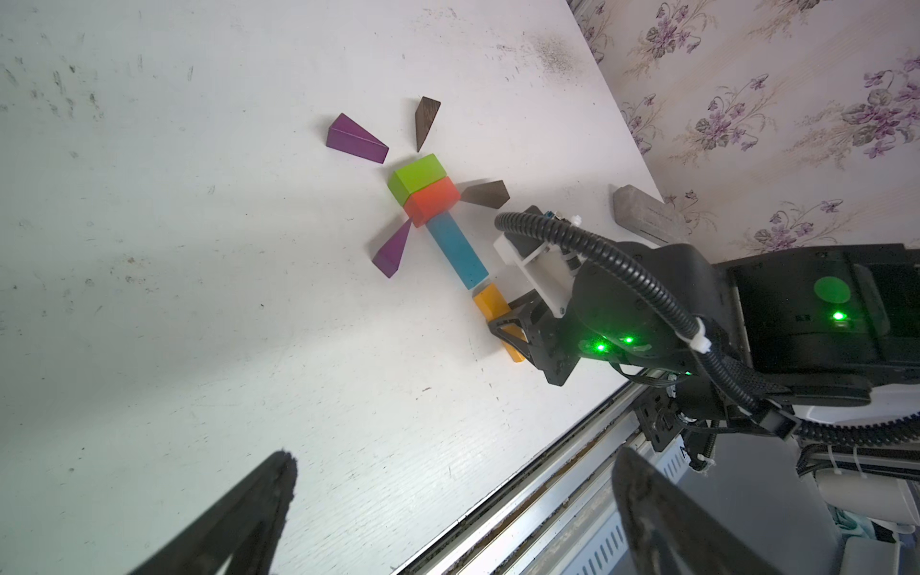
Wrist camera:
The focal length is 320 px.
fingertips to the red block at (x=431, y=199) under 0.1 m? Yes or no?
no
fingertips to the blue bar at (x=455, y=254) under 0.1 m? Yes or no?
no
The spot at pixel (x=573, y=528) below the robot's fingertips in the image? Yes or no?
yes
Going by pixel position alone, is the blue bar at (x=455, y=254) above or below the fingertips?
above
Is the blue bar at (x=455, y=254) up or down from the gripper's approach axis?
down
